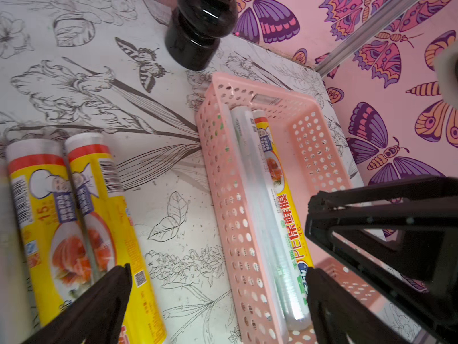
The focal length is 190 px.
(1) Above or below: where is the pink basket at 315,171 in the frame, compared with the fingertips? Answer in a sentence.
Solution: In the frame, the pink basket at 315,171 is above the fingertips.
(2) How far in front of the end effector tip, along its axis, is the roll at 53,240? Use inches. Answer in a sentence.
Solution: Counting only the direction the gripper points, the roll at 53,240 is ahead of the jaw tips by 2.1 inches.
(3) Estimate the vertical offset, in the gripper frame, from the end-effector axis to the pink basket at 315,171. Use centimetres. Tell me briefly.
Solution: It's 8.9 centimetres down in the gripper's frame.
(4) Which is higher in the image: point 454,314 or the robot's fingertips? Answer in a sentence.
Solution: The robot's fingertips are higher in the image.
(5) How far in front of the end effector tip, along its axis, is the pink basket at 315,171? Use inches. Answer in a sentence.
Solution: Counting only the direction the gripper points, the pink basket at 315,171 is ahead of the jaw tips by 10.9 inches.
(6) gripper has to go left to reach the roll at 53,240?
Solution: Yes
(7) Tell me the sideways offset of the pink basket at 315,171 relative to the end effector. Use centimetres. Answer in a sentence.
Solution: Centering the tool tip on the pink basket at 315,171 calls for a sideways translation of 19.1 centimetres right.
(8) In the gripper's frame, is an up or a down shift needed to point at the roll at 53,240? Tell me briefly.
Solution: You'd move down.
